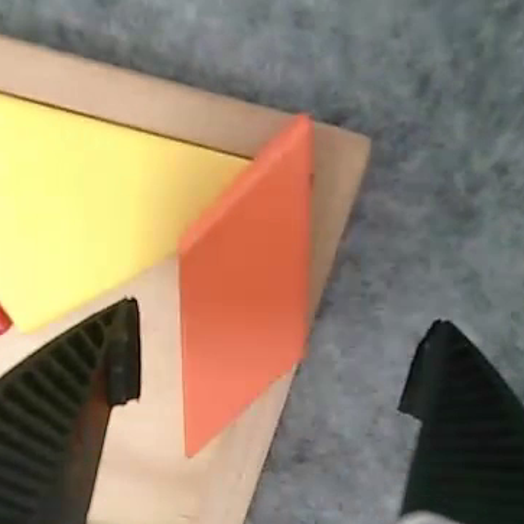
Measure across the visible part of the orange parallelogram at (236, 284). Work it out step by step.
Real span ~ 2.2 cm
Opposite edges: (181, 283), (308, 287)
Span in pixels = sqrt((308 - 181)**2 + (287 - 283)**2) = 127 px
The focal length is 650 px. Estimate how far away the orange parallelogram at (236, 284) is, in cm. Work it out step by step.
Distance from the camera = focal length * real span / span in pixels = 650 * 2.2 / 127 = 11.3 cm
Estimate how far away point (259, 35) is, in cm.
13.4
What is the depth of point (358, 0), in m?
0.13
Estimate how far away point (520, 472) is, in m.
0.09
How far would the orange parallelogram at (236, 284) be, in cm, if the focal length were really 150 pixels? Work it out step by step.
Distance from the camera = focal length * real span / span in pixels = 150 * 2.2 / 127 = 2.6 cm
